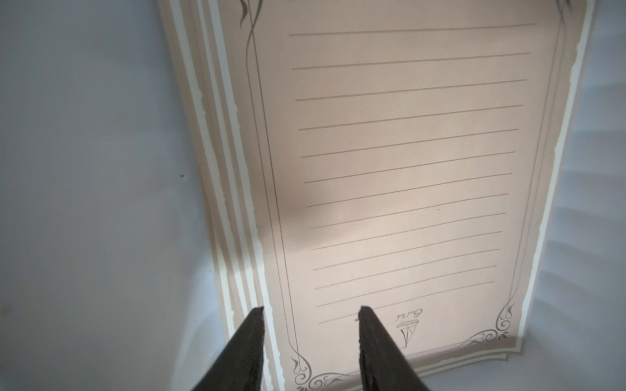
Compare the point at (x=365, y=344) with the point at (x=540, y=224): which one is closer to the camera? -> point at (x=365, y=344)
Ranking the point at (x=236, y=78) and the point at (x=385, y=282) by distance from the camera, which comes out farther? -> point at (x=385, y=282)
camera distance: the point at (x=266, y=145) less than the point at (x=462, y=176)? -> yes
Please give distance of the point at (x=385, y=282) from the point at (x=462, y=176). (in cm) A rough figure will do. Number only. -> 7
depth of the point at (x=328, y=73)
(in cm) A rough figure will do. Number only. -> 10
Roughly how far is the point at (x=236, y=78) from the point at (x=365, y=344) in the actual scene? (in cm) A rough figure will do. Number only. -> 11
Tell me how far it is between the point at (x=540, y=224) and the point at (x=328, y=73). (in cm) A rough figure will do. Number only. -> 17
